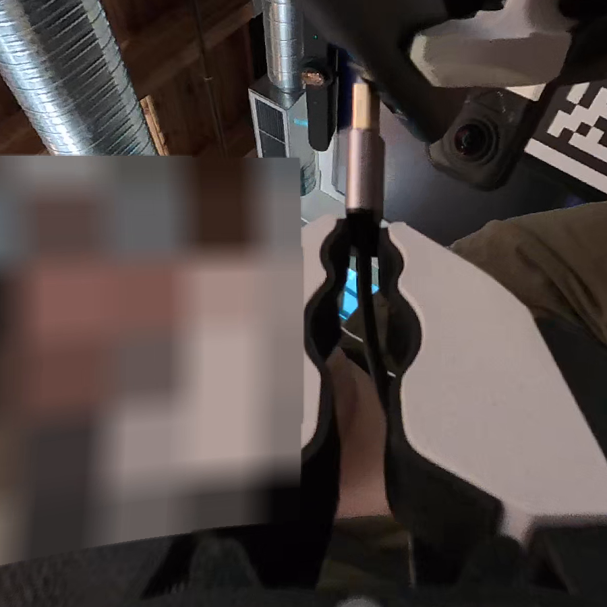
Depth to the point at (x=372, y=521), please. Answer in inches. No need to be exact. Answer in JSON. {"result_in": 15}
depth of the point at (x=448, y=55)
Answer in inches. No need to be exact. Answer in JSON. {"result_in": 5}
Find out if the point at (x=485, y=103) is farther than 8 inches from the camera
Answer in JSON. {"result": true}
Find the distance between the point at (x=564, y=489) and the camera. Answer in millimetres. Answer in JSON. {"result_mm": 66}
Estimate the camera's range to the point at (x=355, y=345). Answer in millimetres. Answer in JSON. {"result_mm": 431}
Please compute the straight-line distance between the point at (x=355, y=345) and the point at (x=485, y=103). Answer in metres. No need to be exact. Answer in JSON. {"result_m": 0.23}
